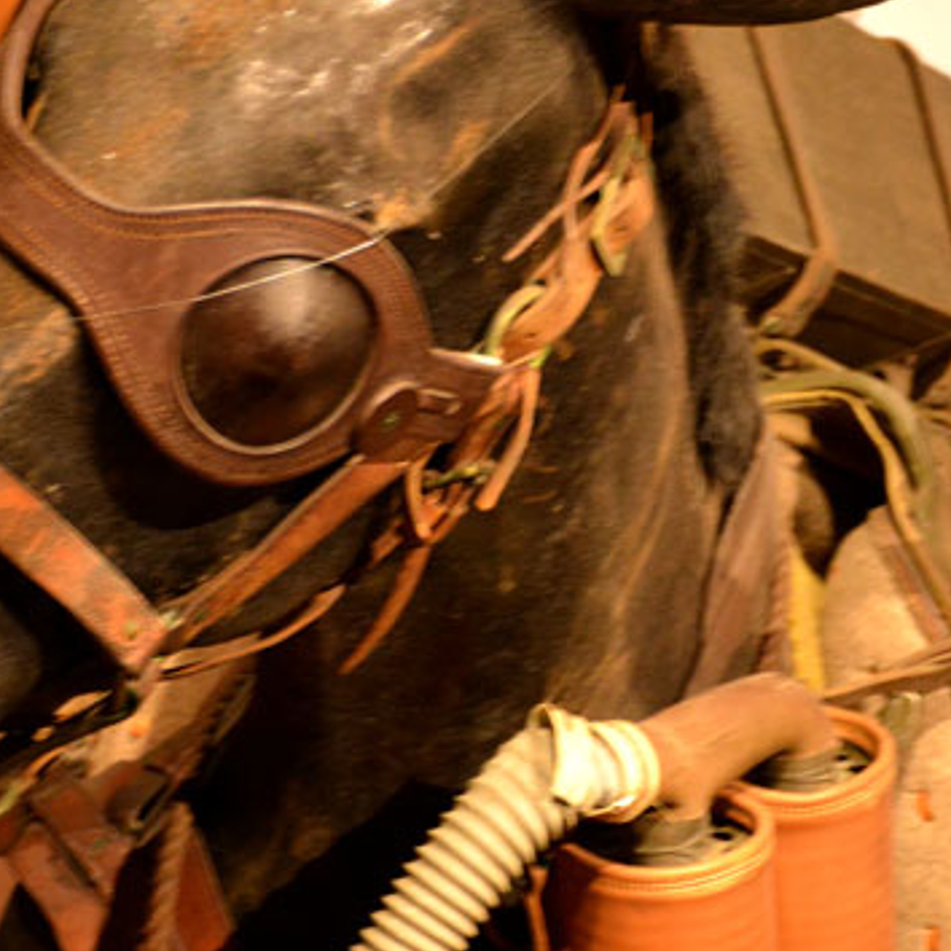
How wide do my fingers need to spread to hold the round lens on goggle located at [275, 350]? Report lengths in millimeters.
84 mm
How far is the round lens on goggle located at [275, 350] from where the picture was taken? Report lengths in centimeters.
113.2 cm
